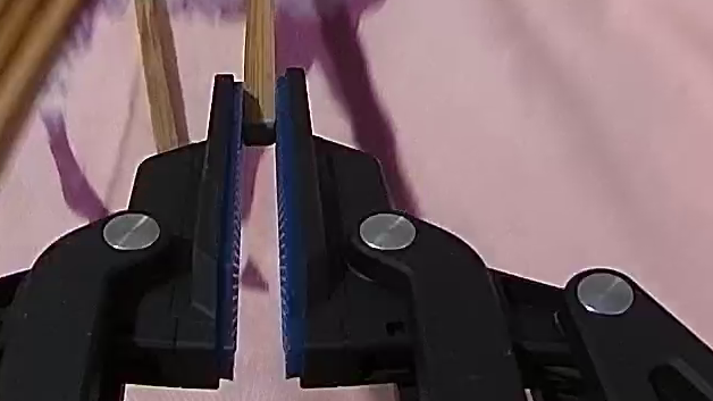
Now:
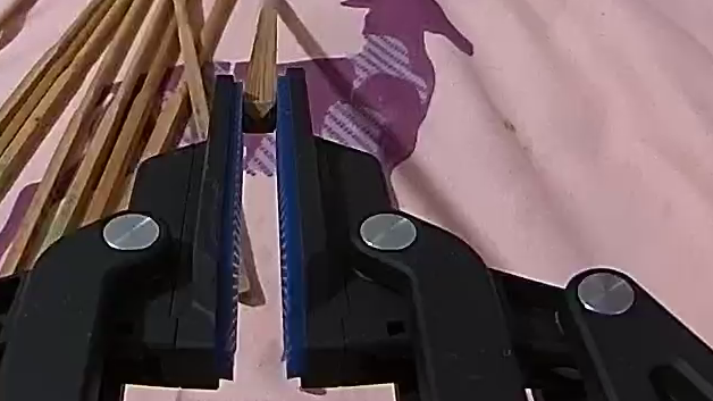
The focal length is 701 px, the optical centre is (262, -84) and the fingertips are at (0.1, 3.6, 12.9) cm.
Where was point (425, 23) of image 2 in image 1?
out of view
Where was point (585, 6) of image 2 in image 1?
out of view
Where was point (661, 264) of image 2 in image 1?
[679, 151]
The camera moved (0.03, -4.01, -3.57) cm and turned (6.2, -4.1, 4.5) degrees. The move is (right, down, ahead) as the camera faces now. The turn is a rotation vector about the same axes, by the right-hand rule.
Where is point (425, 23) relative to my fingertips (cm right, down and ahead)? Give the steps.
Match in image 1: out of view, so can't triangulate
Depth by eye ≈ 28.5 cm
Right of the camera ≈ 6.8 cm
Down from the camera ≈ 4.5 cm
From the fingertips = (right, down, depth) - fingertips = (6.8, 4.5, 28.5) - (0.1, 3.6, 12.9) = (6.7, 0.9, 15.6) cm
Between the fingers? no
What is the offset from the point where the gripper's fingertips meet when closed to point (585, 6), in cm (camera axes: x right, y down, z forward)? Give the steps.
Match in image 1: out of view, so can't triangulate
Depth by eye ≈ 26.8 cm
Right of the camera ≈ 13.4 cm
Down from the camera ≈ 3.7 cm
From the fingertips = (right, down, depth) - fingertips = (13.4, 3.7, 26.8) - (0.1, 3.6, 12.9) = (13.3, 0.1, 13.9) cm
Between the fingers? no
